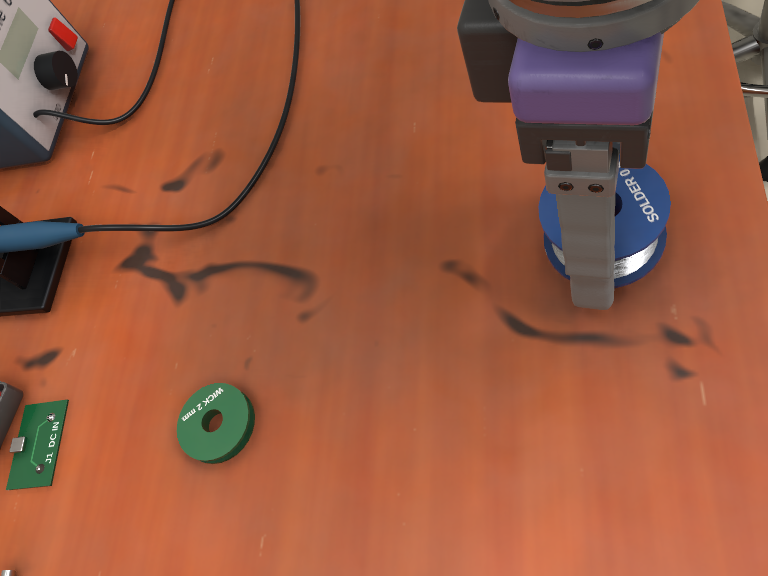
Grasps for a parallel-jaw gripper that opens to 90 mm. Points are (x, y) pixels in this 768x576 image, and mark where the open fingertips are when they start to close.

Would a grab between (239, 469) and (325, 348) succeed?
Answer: No

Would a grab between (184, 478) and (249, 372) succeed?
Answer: Yes

